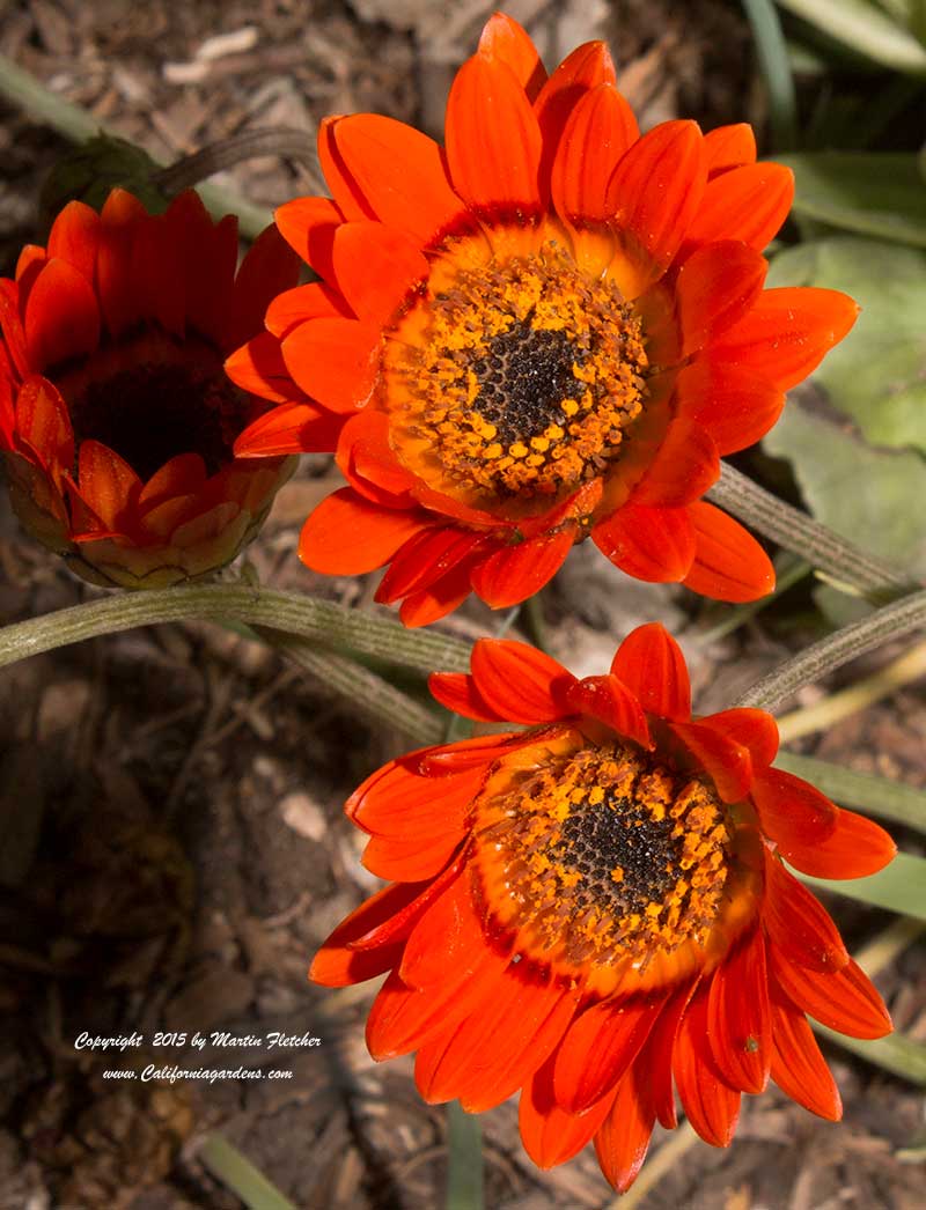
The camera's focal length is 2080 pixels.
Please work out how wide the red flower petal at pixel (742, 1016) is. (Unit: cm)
About 0.7 cm.
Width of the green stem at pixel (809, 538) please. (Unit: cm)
About 0.5 cm.
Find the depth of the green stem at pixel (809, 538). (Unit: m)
About 0.257 m.
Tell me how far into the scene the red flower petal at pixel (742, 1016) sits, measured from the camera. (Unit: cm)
About 22.4 cm.
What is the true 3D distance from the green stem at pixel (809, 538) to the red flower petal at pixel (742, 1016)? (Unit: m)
About 0.063 m.
